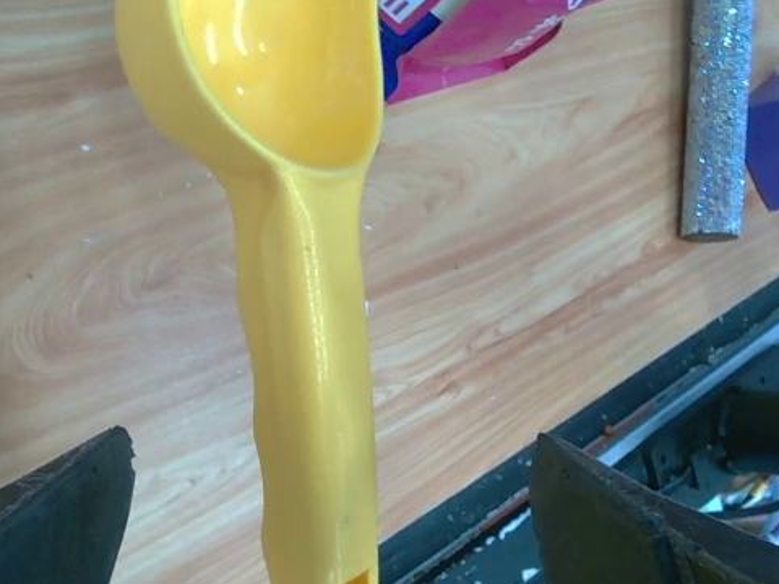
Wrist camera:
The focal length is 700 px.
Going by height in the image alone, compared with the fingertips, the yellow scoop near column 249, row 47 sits higher.
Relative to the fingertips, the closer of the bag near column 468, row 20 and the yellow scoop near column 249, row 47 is the yellow scoop.
